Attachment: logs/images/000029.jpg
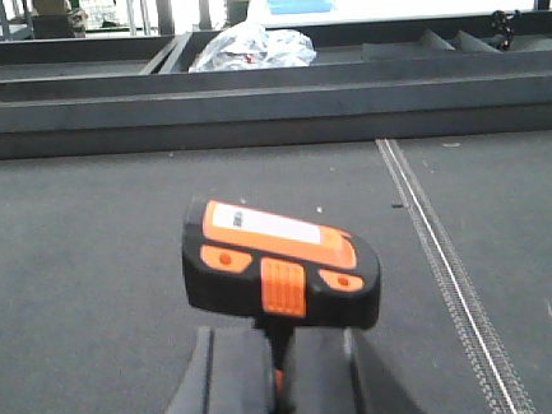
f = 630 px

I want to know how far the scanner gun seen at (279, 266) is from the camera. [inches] 11.7 in
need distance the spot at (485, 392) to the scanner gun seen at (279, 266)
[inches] 9.1 in
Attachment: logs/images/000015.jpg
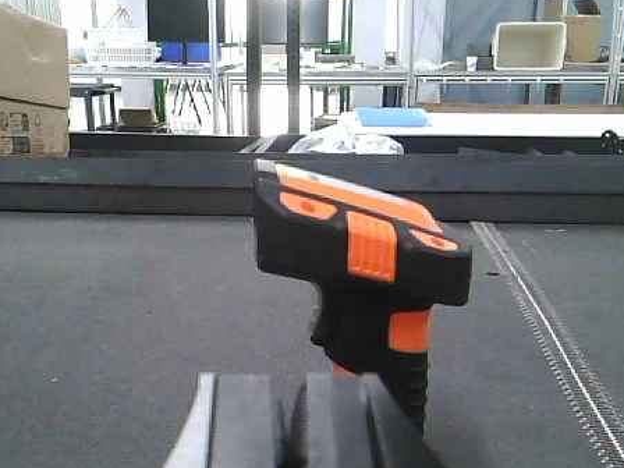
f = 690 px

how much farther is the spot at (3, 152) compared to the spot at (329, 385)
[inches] 35.1 in
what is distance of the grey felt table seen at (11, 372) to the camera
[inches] 19.9 in
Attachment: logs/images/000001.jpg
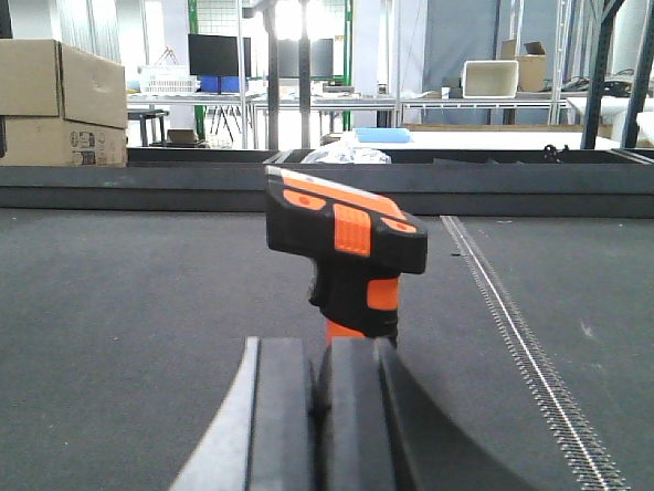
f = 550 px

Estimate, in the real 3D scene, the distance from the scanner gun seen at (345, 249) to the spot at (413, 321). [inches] 10.8 in
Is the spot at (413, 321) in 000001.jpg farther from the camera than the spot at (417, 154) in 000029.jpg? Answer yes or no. No
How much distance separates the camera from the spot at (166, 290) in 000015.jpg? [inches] 26.5 in
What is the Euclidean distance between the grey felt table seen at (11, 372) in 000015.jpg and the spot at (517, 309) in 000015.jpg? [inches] 16.8 in
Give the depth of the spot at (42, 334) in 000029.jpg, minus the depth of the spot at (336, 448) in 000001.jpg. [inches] 17.7 in
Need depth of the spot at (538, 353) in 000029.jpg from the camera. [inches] 18.8 in
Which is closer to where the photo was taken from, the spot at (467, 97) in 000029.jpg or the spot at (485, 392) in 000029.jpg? The spot at (485, 392) in 000029.jpg
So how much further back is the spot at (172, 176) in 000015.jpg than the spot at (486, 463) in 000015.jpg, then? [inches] 20.9 in
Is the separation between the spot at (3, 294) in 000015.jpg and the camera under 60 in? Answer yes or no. Yes
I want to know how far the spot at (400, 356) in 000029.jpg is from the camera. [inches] 19.1 in
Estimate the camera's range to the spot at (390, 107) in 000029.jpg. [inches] 34.2 in
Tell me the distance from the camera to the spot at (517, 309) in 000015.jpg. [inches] 24.7 in
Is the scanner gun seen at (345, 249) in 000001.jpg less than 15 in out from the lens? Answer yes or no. Yes
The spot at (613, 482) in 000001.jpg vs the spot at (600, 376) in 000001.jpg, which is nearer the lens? The spot at (613, 482) in 000001.jpg
